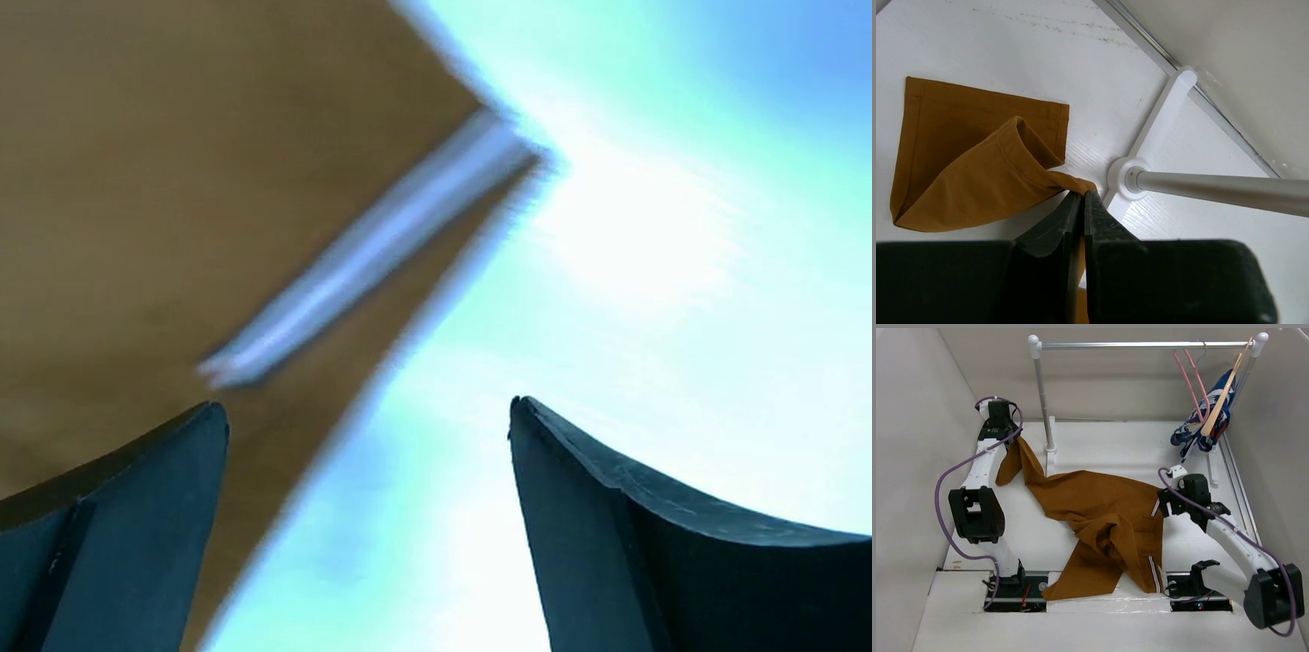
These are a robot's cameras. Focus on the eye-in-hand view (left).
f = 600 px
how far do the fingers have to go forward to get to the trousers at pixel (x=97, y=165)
9.8 cm

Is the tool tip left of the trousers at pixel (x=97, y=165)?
no

